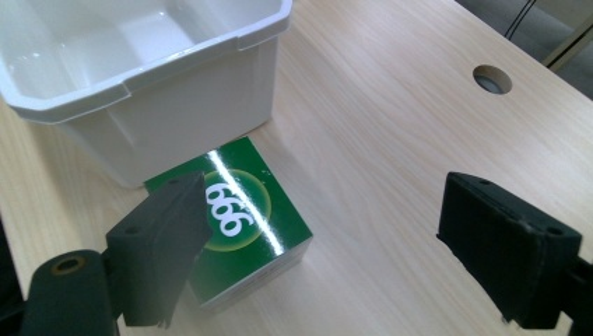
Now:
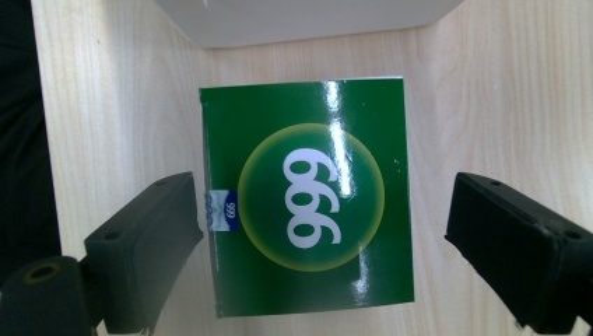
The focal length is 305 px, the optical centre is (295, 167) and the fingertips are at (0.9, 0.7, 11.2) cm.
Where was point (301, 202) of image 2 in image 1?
[222, 212]
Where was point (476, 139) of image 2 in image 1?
[331, 165]
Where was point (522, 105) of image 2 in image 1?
[343, 137]
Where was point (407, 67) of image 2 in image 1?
[269, 146]
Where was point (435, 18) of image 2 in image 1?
[268, 116]
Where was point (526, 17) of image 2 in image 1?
[316, 98]
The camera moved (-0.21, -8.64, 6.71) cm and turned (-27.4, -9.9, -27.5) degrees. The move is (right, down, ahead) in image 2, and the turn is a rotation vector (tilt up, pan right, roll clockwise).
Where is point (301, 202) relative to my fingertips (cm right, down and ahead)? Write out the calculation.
Same point in image 1: (222, 212)
Lens distortion: small
Without the rotation = (222, 212) rotated by (27.4, 9.9, 27.5) degrees = (295, 40)
Shift in y = 40 - 202 = -162 px
Pixels from centre = 40 - 167 = -127 px
Depth = (focal length * move down - pixels from centre * move ahead) / shift = (305 * (-8.64) - (-127) * 6.71) / (-162) = (-2635.2 - (-852.17)) / (-162) = -1783.03 / (-162) = 11.0 cm
Right of the camera = (x - centre x) * depth / focal length = (301 - 295) * 11.0 / 305 = 0.2 cm
Down from the camera = (y - centre y) * depth / focal length = (202 - 167) * 11.0 / 305 = 1.3 cm
From the fingertips = (right, down, depth) - fingertips = (0.2, 1.3, 11.0) - (0.9, 0.7, 11.2) = (-0.7, 0.6, -0.2) cm
Between the fingers? yes
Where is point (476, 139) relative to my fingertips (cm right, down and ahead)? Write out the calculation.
Same point in image 1: (331, 165)
Lens distortion: small
Without the rotation = (331, 165) rotated by (27.4, 9.9, 27.5) degrees = (427, 44)
Shift in y = 44 - 139 = -95 px
Pixels from centre = 44 - 167 = -123 px
Depth = (focal length * move down - pixels from centre * move ahead) / shift = (305 * (-8.64) - (-123) * 6.71) / (-95) = (-2635.2 - (-825.33)) / (-95) = -1809.87 / (-95) = 19.1 cm
Right of the camera = (x - centre x) * depth / focal length = (476 - 295) * 19.1 / 305 = 11.3 cm
Down from the camera = (y - centre y) * depth / focal length = (139 - 167) * 19.1 / 305 = -1.8 cm
From the fingertips = (right, down, depth) - fingertips = (11.3, -1.8, 19.1) - (0.9, 0.7, 11.2) = (10.4, -2.5, 7.9) cm
Between the fingers? no
